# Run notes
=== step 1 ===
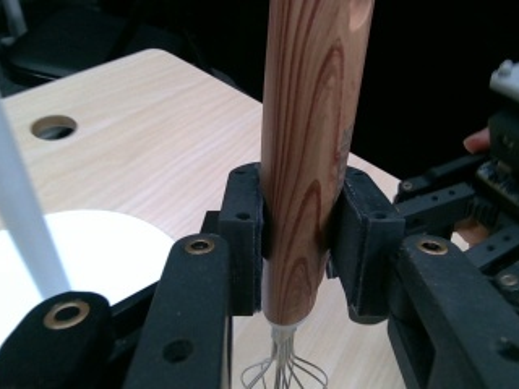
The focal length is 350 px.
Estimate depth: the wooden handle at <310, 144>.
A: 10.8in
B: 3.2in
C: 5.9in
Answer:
B
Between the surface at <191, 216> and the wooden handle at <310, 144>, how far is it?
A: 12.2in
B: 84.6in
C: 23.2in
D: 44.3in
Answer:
A
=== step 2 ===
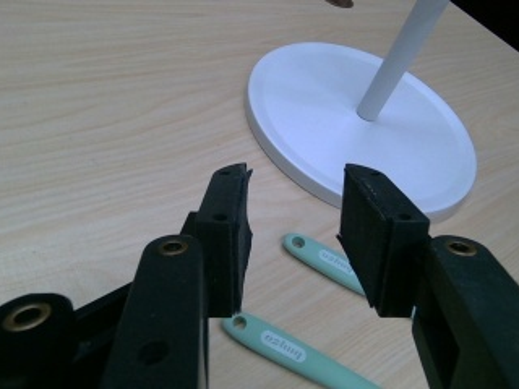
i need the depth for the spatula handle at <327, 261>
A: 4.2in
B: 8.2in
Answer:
B
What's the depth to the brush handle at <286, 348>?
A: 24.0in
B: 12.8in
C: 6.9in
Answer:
C
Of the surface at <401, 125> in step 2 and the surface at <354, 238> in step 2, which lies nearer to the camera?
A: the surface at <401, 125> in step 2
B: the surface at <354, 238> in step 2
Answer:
B
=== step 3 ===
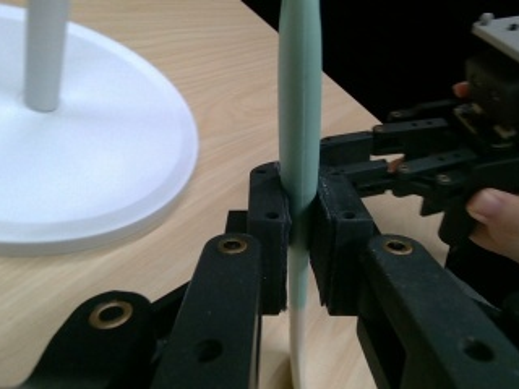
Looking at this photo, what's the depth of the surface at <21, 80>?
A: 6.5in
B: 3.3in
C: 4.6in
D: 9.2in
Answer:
D
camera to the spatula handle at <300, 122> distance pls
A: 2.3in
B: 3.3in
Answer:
B
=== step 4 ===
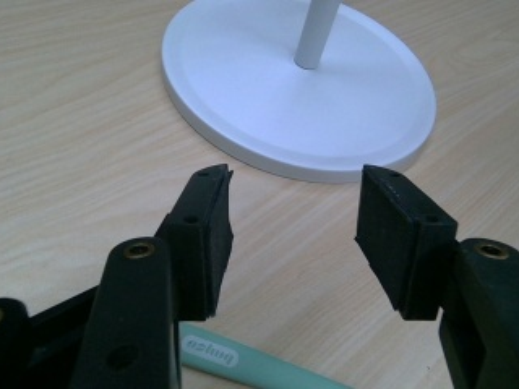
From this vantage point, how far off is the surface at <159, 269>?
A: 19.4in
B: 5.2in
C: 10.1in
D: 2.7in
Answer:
D
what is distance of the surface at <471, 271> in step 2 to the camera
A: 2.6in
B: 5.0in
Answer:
A
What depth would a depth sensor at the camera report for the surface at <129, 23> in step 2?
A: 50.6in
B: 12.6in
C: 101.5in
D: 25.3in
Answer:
B
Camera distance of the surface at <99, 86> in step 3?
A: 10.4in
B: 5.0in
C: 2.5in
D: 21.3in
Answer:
A
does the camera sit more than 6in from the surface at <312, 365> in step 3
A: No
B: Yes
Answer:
B
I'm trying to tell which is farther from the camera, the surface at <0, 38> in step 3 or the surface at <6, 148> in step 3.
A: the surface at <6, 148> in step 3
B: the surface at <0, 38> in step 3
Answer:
B
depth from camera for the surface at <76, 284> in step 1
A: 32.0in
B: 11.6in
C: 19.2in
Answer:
B
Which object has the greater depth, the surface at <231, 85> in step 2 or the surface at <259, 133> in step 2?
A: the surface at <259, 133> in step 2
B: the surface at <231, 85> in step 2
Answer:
B
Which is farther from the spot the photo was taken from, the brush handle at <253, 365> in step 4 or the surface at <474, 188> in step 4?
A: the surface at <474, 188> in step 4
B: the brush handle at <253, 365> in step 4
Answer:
A
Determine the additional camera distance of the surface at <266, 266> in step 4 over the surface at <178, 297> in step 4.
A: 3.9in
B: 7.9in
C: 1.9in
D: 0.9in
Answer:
A
